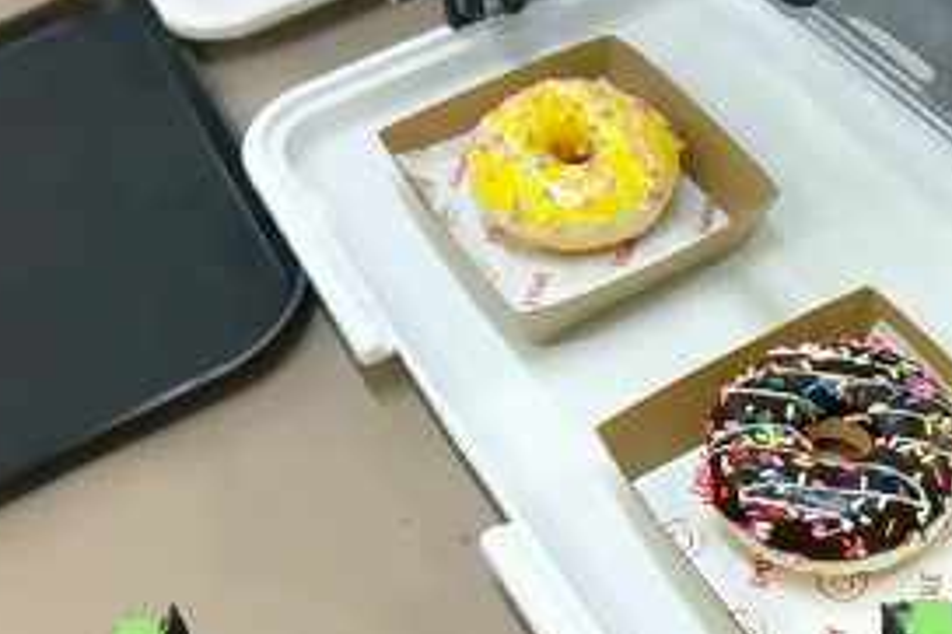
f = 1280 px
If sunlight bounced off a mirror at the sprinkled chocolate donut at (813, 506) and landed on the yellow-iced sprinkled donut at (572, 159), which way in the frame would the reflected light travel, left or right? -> left
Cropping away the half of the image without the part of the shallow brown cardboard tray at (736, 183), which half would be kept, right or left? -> right
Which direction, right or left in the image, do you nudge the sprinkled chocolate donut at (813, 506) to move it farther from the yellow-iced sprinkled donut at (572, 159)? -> right
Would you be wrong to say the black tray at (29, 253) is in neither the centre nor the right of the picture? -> no
